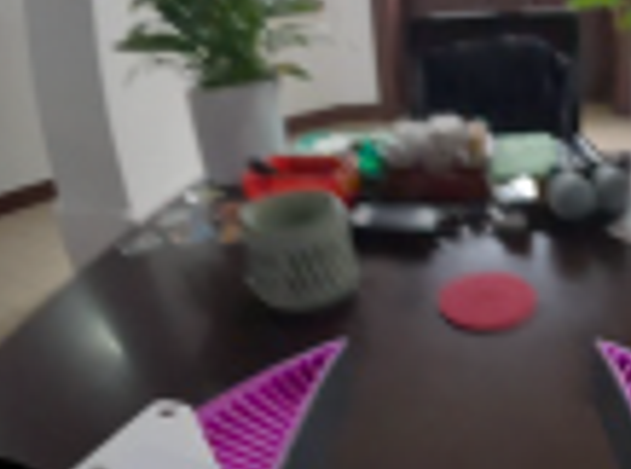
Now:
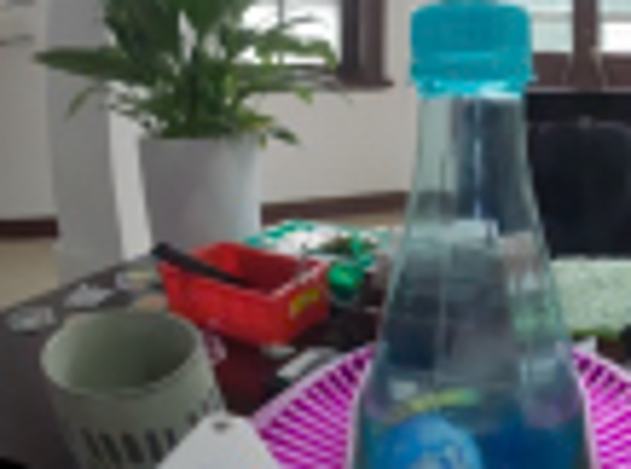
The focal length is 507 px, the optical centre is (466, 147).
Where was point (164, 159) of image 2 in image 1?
[214, 105]
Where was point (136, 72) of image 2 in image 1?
[184, 43]
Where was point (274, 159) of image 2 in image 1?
hidden
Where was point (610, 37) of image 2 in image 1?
out of view
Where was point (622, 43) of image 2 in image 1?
out of view
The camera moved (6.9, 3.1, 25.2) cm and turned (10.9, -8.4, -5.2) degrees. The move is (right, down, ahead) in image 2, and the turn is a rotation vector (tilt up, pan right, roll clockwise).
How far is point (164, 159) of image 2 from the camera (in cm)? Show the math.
Same point in image 1: (214, 105)
Lens distortion: too large to triangulate
Estimated depth ≈ 49.3 cm
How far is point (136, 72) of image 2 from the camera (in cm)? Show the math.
Same point in image 1: (184, 43)
Lens distortion: too large to triangulate
Estimated depth ≈ 48.2 cm
